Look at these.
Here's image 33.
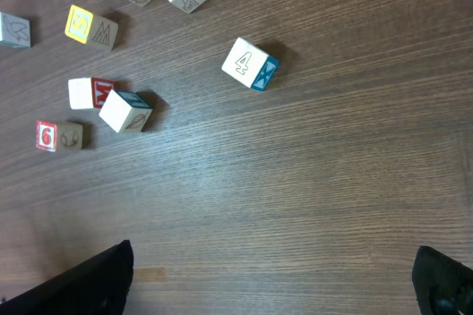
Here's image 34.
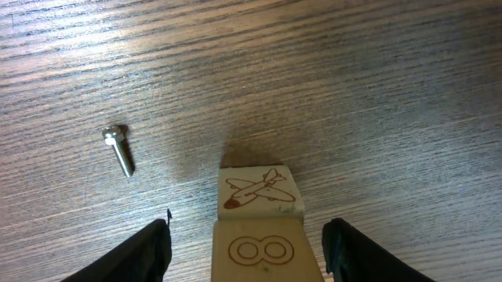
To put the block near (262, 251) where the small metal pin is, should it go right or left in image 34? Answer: Left
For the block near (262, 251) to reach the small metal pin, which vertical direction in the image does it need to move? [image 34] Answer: Up
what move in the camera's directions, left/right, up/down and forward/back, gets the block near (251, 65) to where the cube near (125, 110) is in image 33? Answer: 120 mm left, 29 mm down and 40 mm forward
